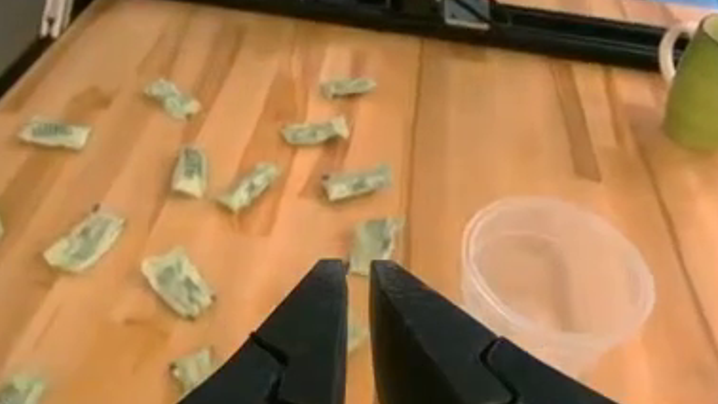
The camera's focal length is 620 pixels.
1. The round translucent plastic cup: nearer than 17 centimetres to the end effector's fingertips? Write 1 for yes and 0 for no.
0
